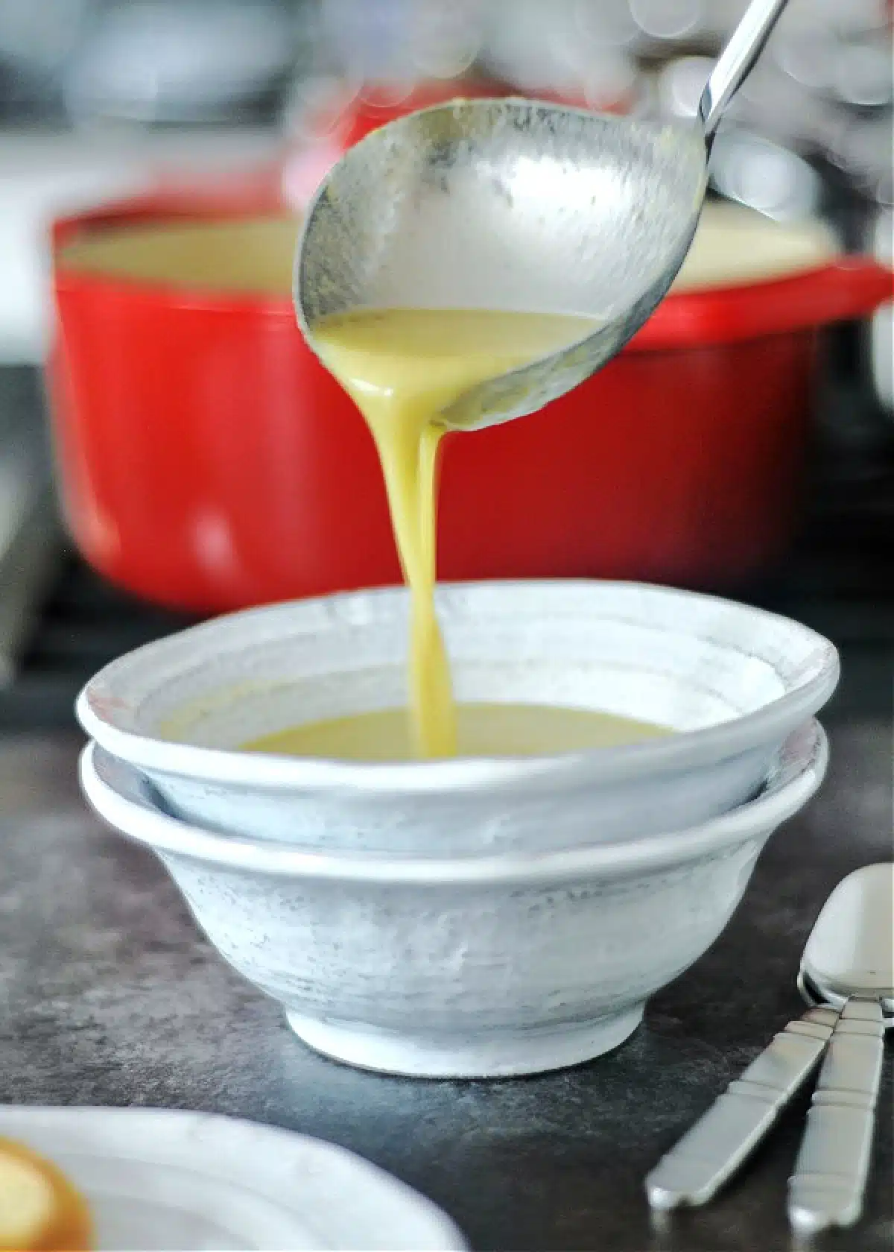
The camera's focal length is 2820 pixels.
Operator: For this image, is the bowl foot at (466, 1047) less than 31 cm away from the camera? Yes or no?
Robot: No
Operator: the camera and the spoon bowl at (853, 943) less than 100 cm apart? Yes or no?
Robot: Yes
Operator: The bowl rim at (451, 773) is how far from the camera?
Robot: Around 52.9 cm
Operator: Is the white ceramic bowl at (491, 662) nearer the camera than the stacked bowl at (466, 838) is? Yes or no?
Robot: No
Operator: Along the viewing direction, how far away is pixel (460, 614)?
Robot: Around 66.5 cm
